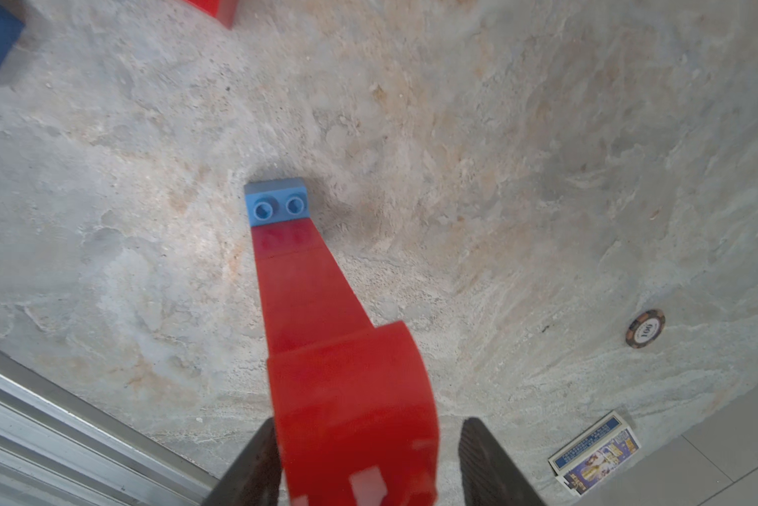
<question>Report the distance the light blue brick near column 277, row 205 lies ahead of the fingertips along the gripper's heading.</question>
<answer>10.1 centimeters</answer>
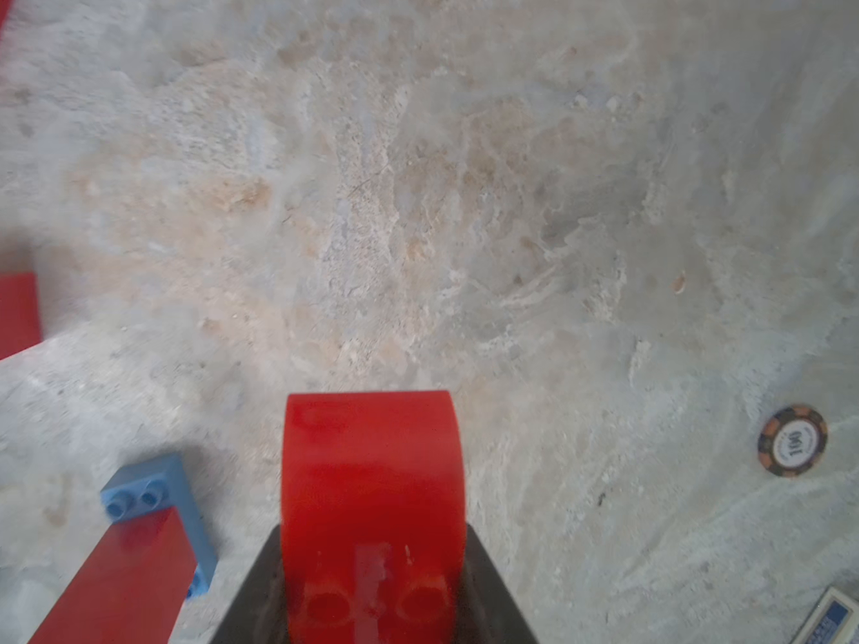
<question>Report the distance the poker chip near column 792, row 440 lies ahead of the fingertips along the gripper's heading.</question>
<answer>12.9 centimeters</answer>
